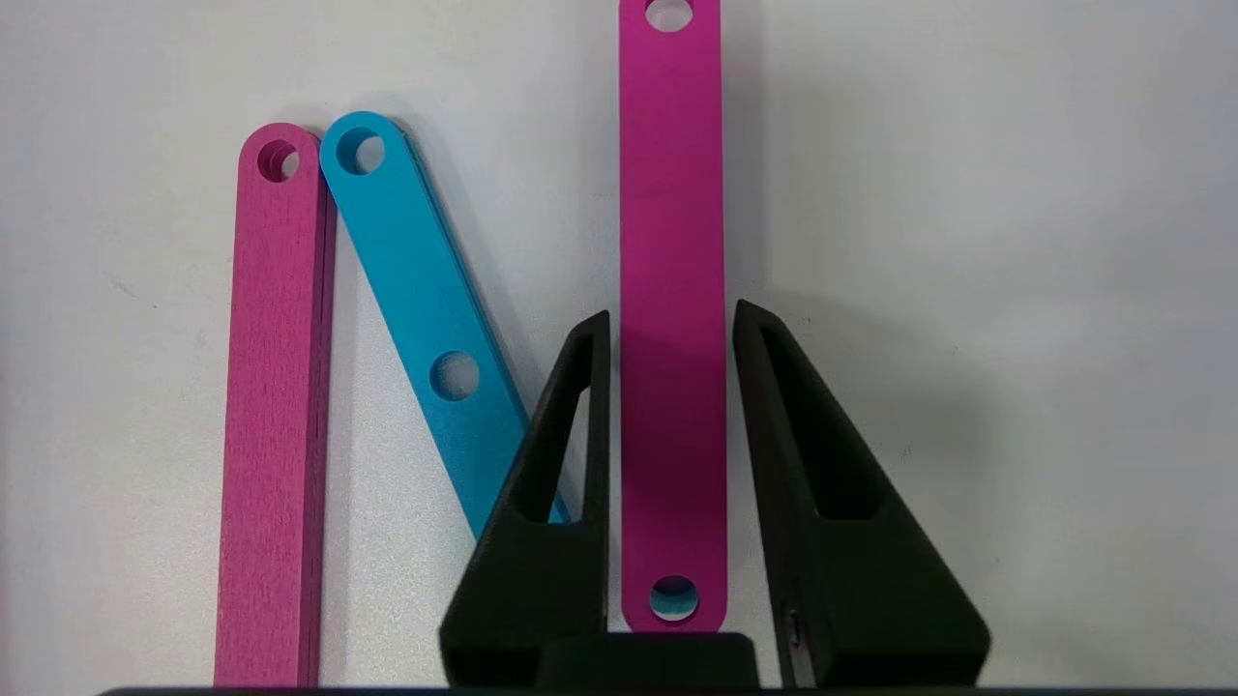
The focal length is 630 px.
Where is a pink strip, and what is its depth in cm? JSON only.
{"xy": [672, 317], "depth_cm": 11.7}
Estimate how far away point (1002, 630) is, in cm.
12.2
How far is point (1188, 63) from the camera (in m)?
0.127
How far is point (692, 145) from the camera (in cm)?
11.8
